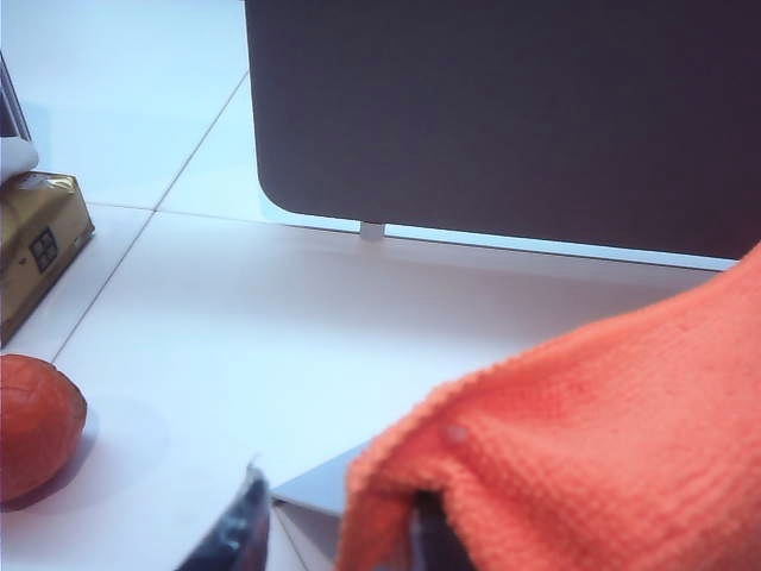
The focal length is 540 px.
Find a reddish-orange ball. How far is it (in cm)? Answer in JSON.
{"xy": [36, 421], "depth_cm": 26.2}
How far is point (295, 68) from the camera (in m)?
0.40
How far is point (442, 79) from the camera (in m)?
0.40
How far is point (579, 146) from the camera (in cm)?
42.7
